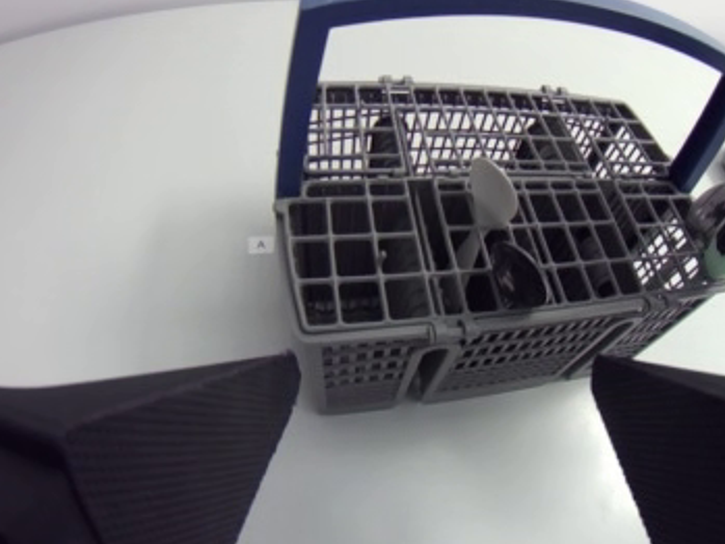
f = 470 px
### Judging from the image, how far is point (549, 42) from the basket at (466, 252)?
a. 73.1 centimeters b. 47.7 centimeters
b. 47.7 centimeters

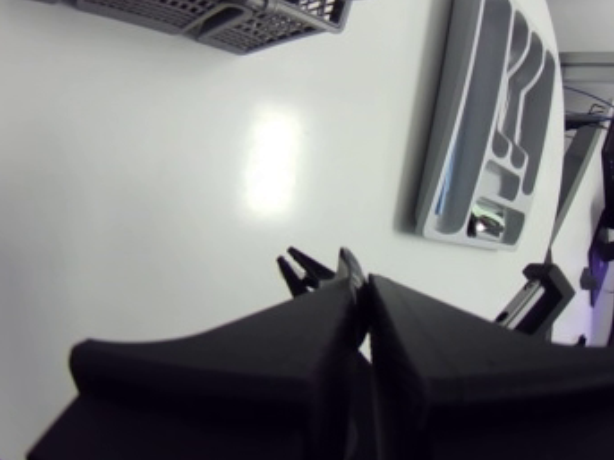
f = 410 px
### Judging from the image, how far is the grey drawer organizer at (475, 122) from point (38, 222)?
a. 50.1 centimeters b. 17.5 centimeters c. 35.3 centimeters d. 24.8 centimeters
a. 50.1 centimeters

